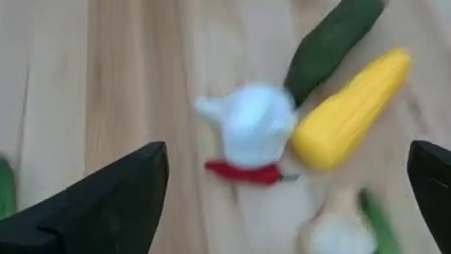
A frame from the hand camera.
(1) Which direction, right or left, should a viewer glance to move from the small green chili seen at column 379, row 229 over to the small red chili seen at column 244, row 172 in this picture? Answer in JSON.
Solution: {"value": "left"}
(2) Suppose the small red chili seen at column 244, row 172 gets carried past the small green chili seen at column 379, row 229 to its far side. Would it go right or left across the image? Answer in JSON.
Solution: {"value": "right"}
